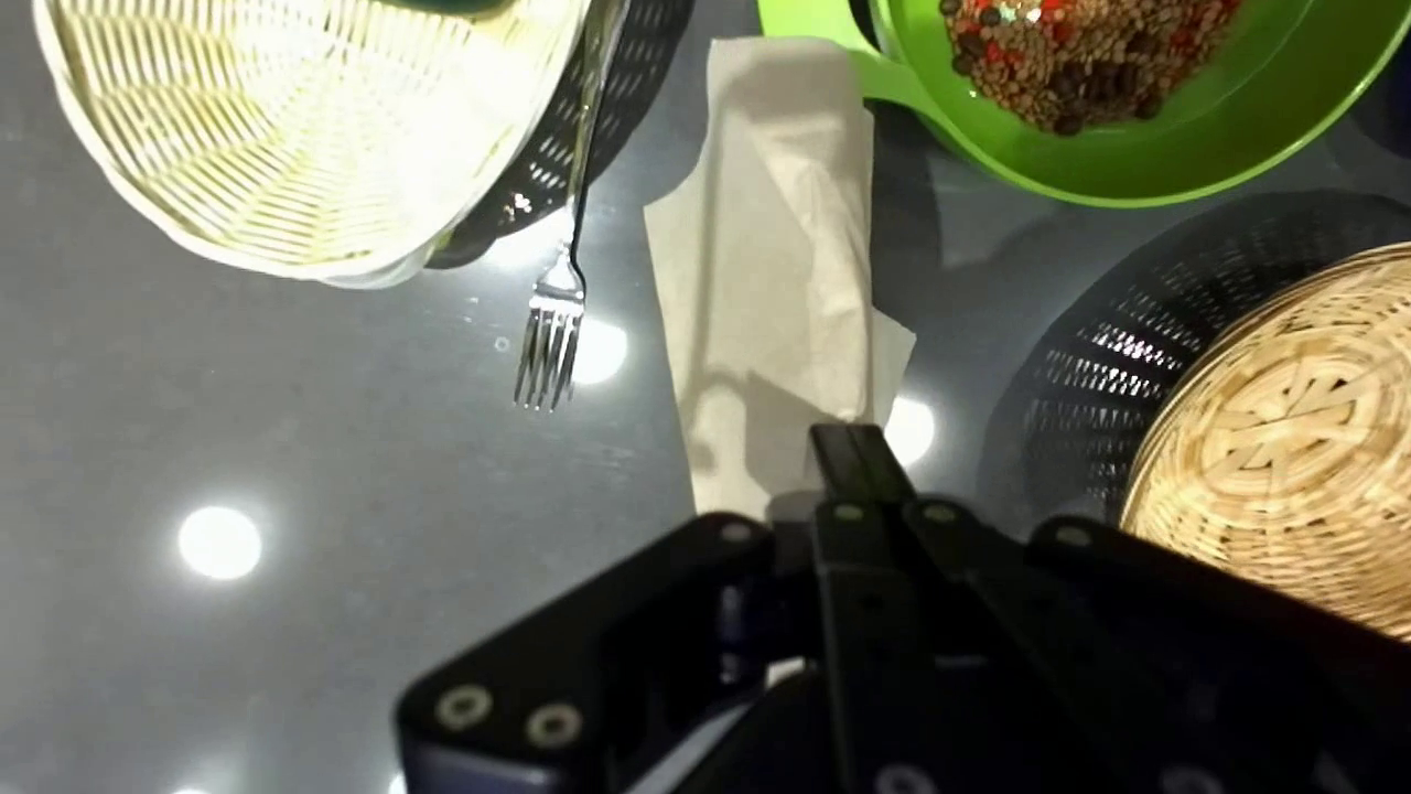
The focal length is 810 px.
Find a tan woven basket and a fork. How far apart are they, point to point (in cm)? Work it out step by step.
Tan woven basket: pixel (305, 128), depth ≈ 30.9 cm
Fork: pixel (560, 288), depth ≈ 38.2 cm
Difference in the image plane ≈ 9.8 cm
Depth difference = 38.2 - 30.9 = 7.3 cm
Distance = √(difference in the image plane² + depth difference²) = √(9.8² + 7.3²) = 12.2 cm
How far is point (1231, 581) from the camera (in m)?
0.111
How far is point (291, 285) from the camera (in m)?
0.384
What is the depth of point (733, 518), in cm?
12.2
